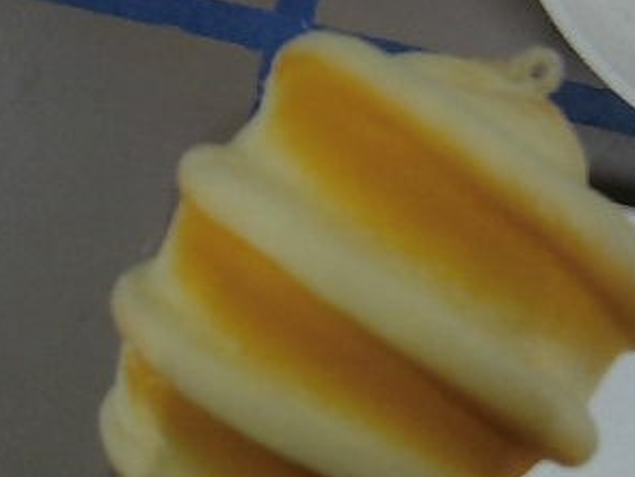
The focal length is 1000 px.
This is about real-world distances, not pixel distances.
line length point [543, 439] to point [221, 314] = 1.5 in
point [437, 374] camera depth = 4.4 in
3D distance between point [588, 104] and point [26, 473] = 7.7 in
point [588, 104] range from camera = 10.5 in
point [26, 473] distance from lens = 12.0 in
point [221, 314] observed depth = 4.4 in
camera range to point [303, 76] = 4.5 in
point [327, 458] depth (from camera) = 4.4 in
